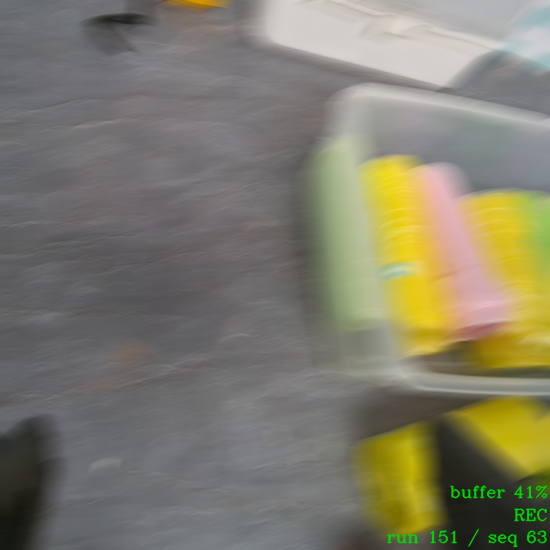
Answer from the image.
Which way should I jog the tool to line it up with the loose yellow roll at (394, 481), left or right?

Right.

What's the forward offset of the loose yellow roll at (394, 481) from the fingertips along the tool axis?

Around 8.0 centimetres.

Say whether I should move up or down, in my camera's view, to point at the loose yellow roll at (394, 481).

Down.

